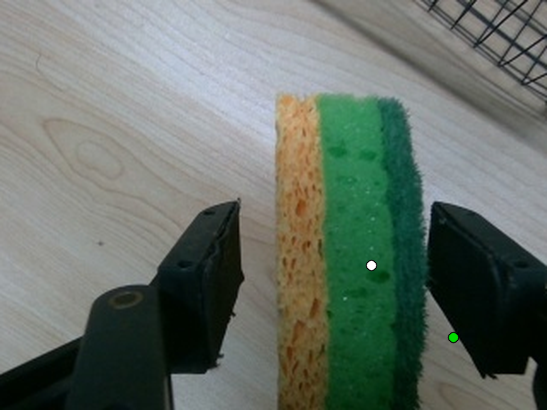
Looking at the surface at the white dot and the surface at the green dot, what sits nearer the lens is the surface at the white dot.
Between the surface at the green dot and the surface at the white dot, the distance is 12.2 centimetres.
